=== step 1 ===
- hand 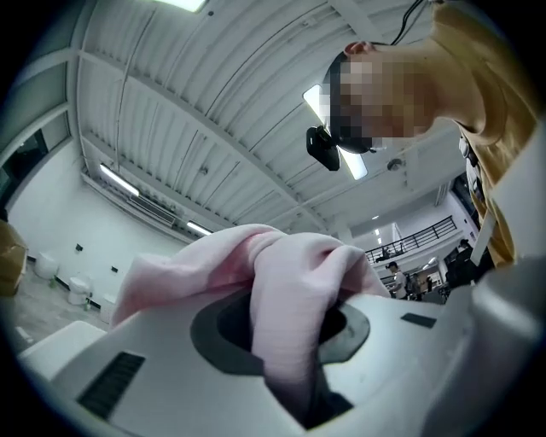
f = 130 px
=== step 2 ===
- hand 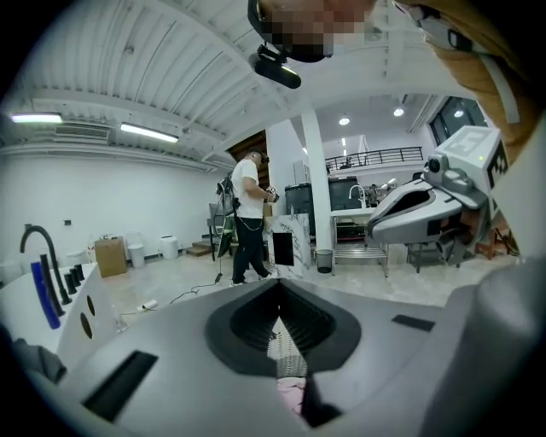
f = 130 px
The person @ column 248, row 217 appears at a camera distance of 4.1 ft.
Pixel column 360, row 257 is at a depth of 4.4 ft.
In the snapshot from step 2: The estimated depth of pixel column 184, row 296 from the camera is 3.8 ft.
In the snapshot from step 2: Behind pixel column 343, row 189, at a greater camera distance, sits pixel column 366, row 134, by 13.4 ft.
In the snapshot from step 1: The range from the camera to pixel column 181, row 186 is 7.0 ft.
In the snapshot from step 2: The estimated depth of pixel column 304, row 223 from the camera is 5.7 ft.
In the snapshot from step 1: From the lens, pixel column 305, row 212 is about 7.4 ft away.
